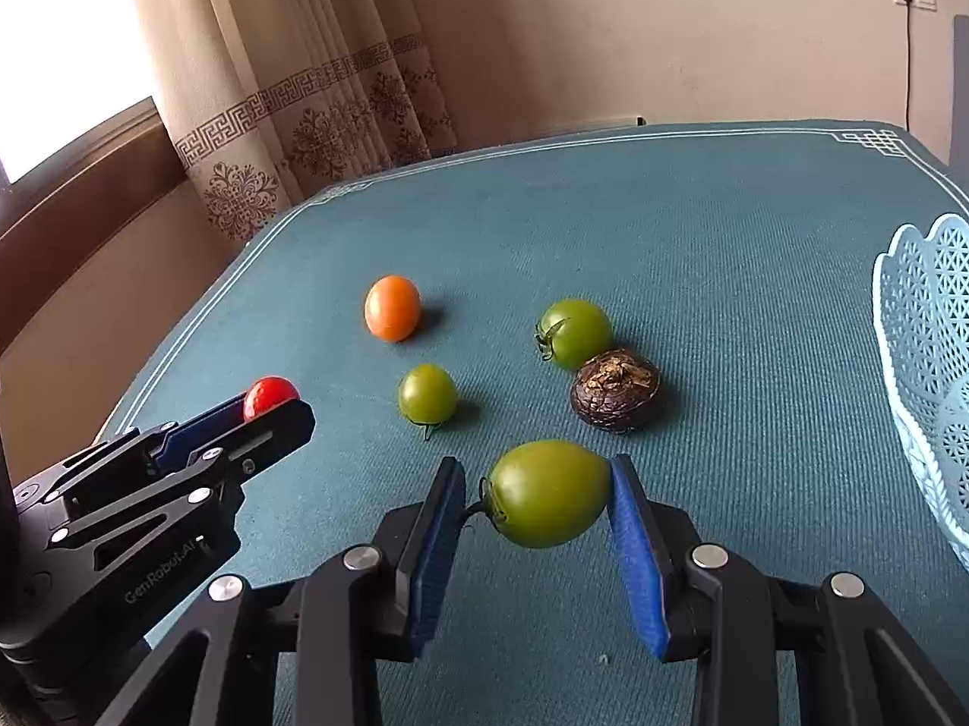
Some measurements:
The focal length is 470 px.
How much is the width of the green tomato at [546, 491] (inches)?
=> 1.1 in
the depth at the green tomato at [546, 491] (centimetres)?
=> 10.4 cm
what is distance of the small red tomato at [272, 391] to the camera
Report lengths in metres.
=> 0.162 m
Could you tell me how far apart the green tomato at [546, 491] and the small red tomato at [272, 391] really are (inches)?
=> 4.8 in
